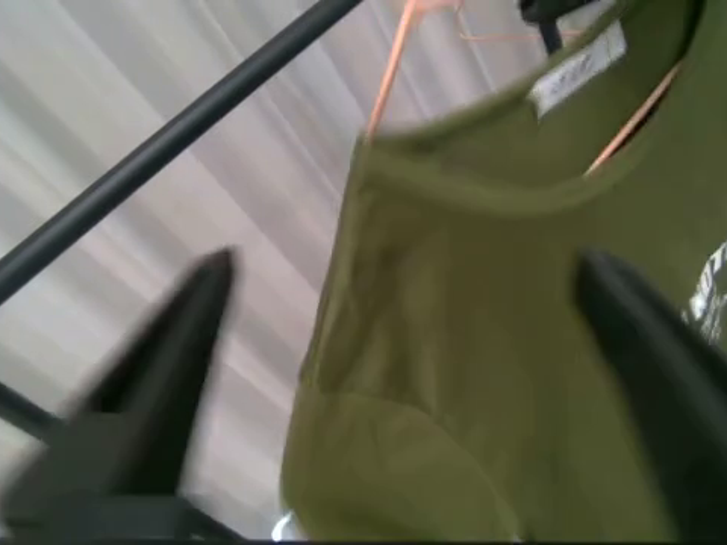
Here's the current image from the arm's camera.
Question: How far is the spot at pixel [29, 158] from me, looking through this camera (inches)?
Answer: Roughly 34.6 inches.

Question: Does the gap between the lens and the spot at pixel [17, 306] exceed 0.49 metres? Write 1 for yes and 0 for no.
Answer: 1

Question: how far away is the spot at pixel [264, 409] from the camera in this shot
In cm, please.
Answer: It's roughly 133.1 centimetres from the lens.

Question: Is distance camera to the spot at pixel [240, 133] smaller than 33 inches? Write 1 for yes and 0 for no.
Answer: 0

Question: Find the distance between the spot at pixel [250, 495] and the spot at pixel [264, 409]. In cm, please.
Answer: They're about 26.6 centimetres apart.

